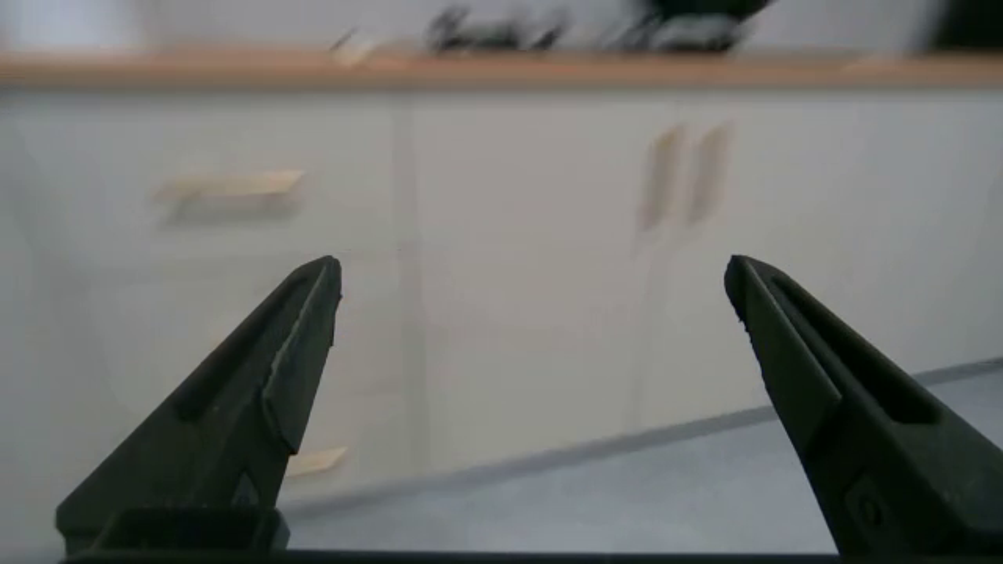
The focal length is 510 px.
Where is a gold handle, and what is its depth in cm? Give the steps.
Pixel: (712, 151)
Edge pixels: (701, 221), (717, 127)
Apparent size = sqrt((717 - 701)**2 + (221 - 127)**2) = 95 px
Actual size ~ 15.7 cm
Distance = focal length * actual size / apparent size = 510 * 15.7 / 95 = 84.3 cm
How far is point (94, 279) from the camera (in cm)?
62.1
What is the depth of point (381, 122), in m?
0.637
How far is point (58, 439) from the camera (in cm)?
71.0
